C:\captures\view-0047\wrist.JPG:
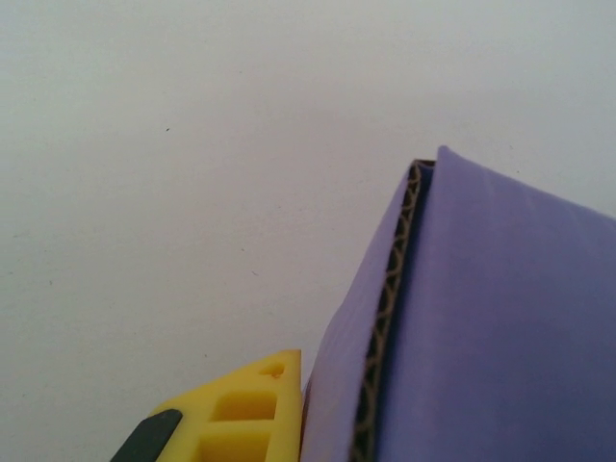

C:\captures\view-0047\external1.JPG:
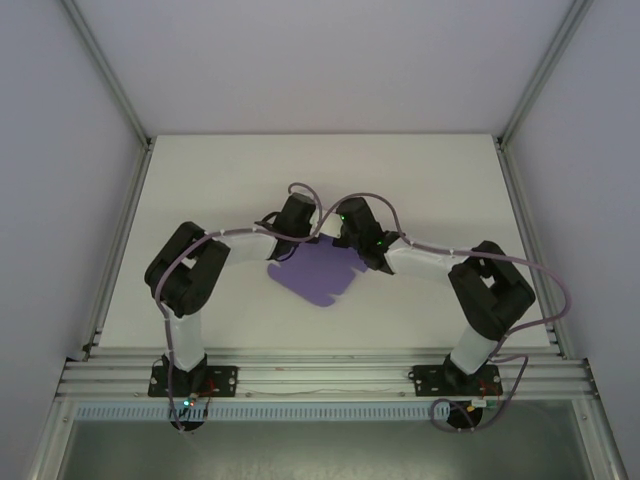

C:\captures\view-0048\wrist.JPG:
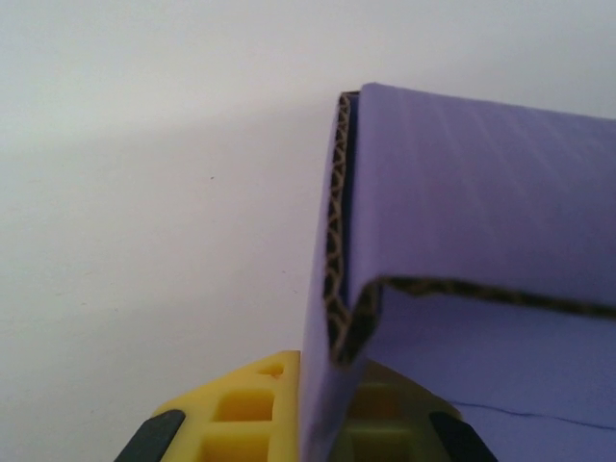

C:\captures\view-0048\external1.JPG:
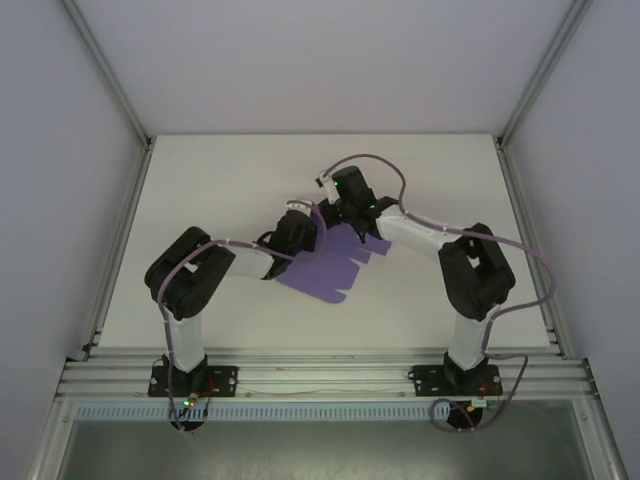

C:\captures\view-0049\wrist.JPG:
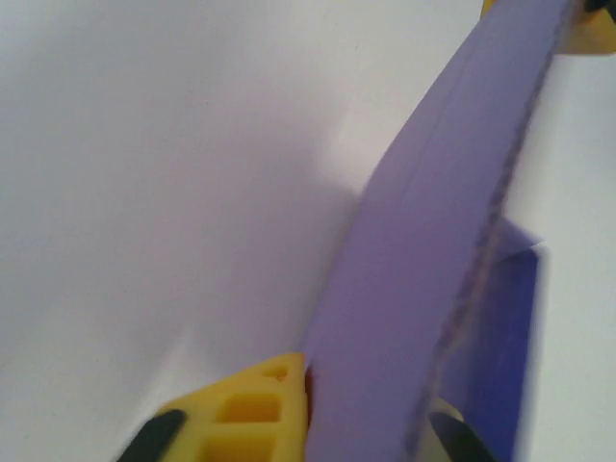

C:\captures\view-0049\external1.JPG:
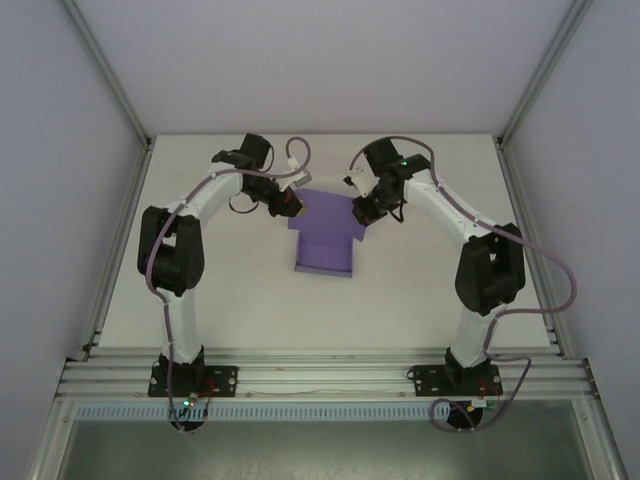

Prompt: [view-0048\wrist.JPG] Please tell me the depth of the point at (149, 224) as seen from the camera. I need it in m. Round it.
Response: It's 0.15 meters away.

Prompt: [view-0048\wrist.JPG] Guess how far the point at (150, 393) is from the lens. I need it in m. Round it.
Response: 0.12 meters from the camera.

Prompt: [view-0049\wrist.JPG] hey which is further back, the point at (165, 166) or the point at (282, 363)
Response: Farther: the point at (165, 166)

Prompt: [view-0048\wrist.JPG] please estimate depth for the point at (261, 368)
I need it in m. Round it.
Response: I'd estimate 0.08 meters.

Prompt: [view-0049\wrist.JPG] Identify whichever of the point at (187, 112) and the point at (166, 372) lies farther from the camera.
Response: The point at (187, 112) is further away.

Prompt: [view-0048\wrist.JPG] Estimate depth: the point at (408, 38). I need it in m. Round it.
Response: Depth: 0.22 meters.

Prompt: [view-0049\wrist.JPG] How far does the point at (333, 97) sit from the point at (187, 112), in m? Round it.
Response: About 0.11 meters.

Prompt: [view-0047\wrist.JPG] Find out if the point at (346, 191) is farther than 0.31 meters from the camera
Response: No.

